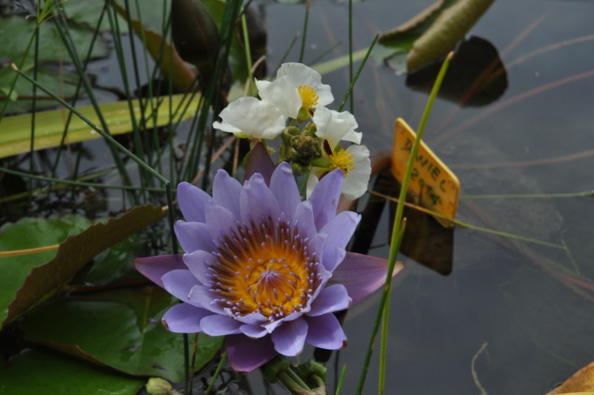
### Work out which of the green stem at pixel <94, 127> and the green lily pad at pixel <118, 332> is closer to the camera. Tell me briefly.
The green stem, I think.

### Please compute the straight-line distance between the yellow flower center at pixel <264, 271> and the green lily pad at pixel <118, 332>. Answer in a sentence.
My estimate is 11.0 cm.

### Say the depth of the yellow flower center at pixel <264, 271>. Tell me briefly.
Maybe 37.7 cm.

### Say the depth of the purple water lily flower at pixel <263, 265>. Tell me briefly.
About 38.1 cm.

